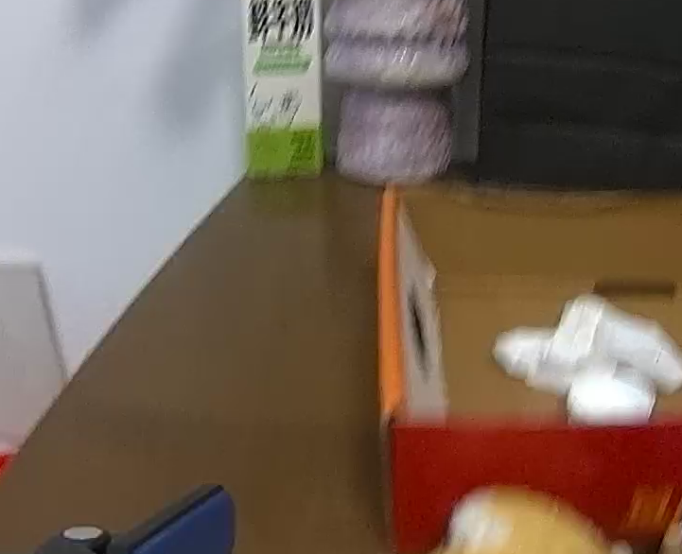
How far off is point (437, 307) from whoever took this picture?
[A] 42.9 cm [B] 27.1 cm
[A]
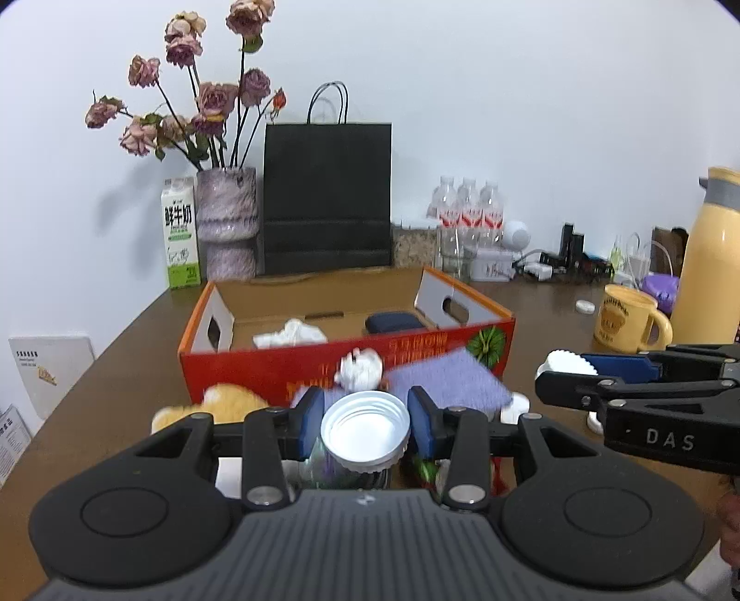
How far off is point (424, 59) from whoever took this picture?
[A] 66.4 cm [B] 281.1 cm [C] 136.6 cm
[A]
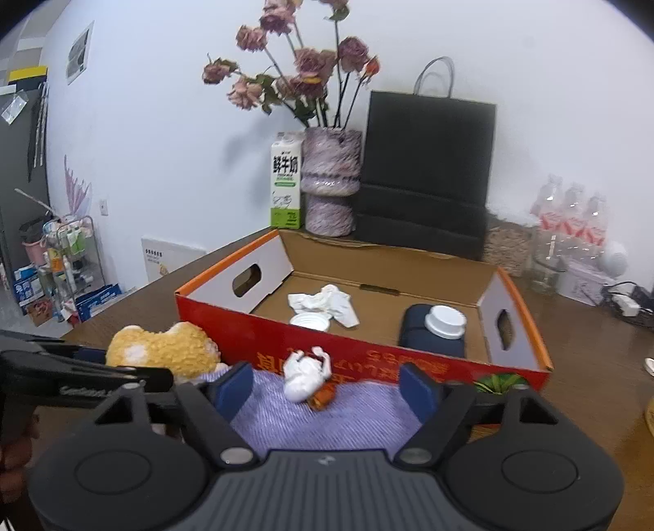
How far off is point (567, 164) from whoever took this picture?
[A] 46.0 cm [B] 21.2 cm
[A]
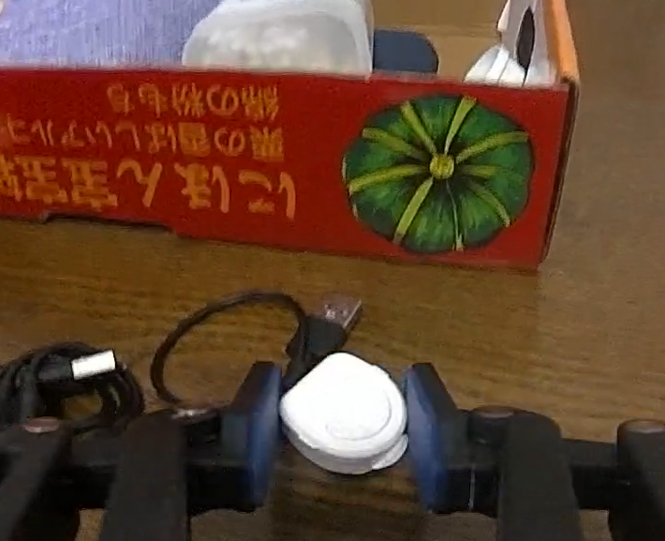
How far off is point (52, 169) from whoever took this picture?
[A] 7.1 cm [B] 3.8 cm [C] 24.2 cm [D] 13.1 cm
[C]
